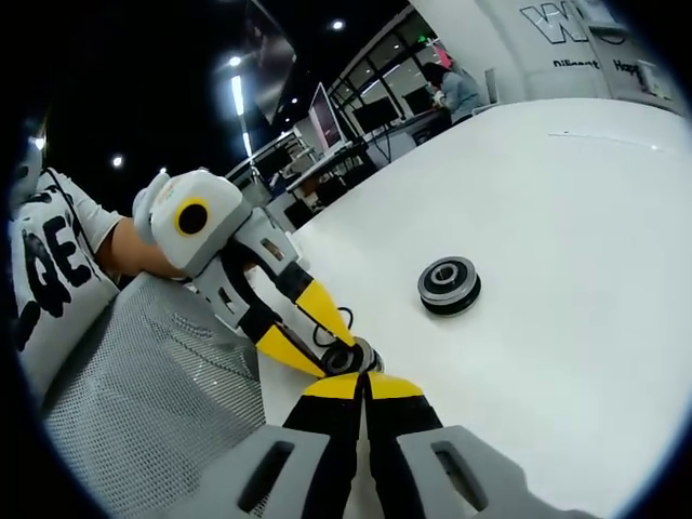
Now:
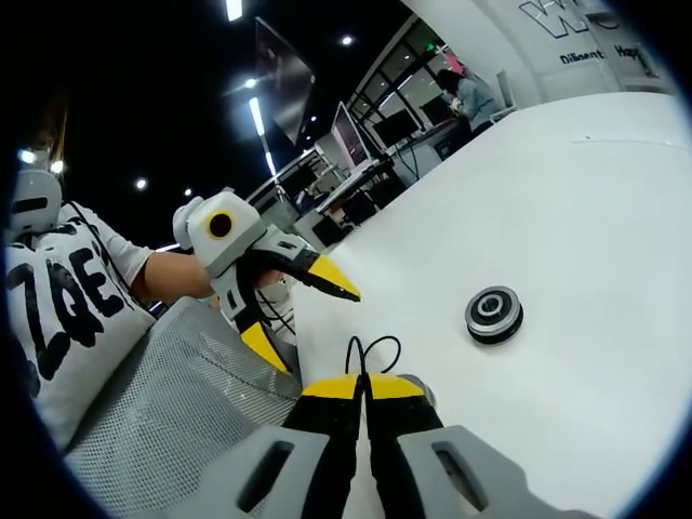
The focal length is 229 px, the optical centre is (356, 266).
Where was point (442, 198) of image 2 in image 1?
[410, 180]
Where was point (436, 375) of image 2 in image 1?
[386, 346]
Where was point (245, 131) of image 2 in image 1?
[225, 111]
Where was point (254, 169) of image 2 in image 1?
[231, 149]
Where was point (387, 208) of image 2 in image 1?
[357, 188]
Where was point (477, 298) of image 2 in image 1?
[432, 268]
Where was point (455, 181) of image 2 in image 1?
[425, 164]
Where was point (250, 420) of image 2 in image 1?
[205, 392]
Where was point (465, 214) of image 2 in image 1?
[430, 194]
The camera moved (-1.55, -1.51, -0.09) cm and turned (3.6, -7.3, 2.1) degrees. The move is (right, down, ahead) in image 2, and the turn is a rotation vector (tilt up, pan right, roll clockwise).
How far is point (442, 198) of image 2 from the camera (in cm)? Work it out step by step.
Match in image 1: (410, 180)
Lens distortion: too large to triangulate
Estimated depth: about 40.8 cm
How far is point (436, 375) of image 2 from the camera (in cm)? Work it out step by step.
Match in image 1: (386, 346)
Lens distortion: too large to triangulate
Estimated depth: about 14.5 cm
